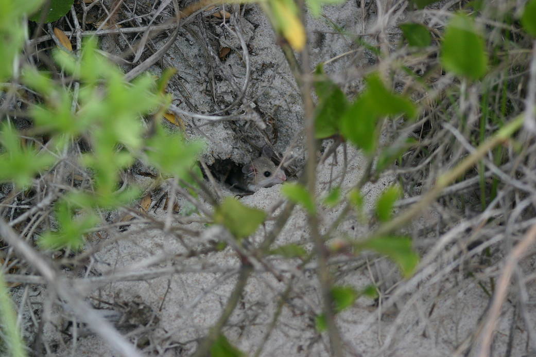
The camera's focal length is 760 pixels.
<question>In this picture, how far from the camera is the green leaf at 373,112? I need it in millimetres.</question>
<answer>384 millimetres</answer>
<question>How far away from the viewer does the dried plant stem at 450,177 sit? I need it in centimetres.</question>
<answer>37.8 centimetres</answer>
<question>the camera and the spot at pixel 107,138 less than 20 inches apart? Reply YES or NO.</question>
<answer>YES</answer>
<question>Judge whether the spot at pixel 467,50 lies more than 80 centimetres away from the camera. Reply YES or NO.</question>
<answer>NO</answer>
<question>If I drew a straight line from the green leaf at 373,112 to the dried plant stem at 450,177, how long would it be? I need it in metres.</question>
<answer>0.050 metres</answer>
